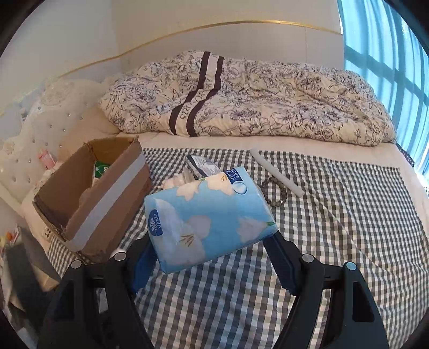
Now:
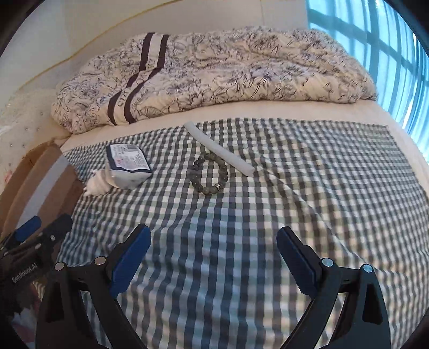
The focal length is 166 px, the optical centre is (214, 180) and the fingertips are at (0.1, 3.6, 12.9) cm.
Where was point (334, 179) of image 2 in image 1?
[353, 205]
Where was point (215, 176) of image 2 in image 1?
[278, 194]
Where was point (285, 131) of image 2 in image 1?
[324, 168]
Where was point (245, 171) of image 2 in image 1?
[298, 193]
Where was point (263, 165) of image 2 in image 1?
[309, 191]
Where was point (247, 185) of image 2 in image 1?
[299, 203]
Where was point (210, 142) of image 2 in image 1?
[272, 169]
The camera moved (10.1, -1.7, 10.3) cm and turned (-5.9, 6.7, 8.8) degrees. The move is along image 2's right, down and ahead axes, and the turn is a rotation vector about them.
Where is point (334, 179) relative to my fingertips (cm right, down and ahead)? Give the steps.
Same point in image 1: (353, 205)
Lens distortion: too large to triangulate
Depth by eye ≈ 21.1 cm
Right of the camera ≈ 18.9 cm
Down from the camera ≈ -0.1 cm
From the fingertips = (right, down, depth) − fingertips = (18.9, -0.1, 21.1) − (0.1, 3.6, 12.9) = (18.8, -3.7, 8.2) cm
Between the fingers? no
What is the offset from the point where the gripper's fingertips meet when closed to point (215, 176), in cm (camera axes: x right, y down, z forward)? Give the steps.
Same point in image 1: (278, 194)
Lens distortion: too large to triangulate
Depth by eye ≈ 26.5 cm
Right of the camera = (x − centre x) × depth ÷ focal length = (215 − 214) × 26.5 ÷ 166 = 0.2 cm
Down from the camera = (y − centre y) × depth ÷ focal length = (176 − 180) × 26.5 ÷ 166 = -0.6 cm
From the fingertips = (right, down, depth) − fingertips = (0.2, -0.6, 26.5) − (0.1, 3.6, 12.9) = (0.1, -4.2, 13.6) cm
Between the fingers? no
